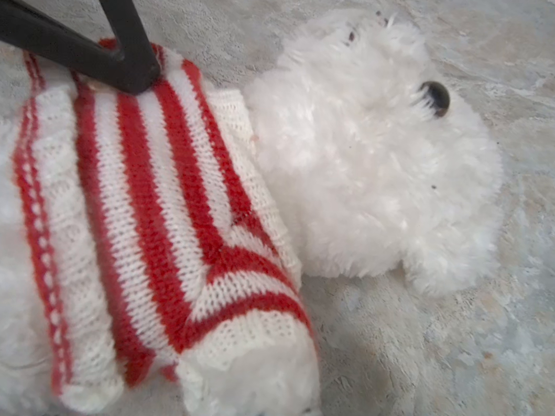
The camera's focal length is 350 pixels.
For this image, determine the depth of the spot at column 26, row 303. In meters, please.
Around 0.100 m
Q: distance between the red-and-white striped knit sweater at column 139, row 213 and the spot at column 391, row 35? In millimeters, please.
Around 116 mm
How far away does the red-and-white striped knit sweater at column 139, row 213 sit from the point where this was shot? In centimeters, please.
Around 10.4 cm
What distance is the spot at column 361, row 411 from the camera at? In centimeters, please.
Around 16.2 cm
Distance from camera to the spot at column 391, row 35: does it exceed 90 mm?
Yes
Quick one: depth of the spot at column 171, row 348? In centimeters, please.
Around 10.1 cm
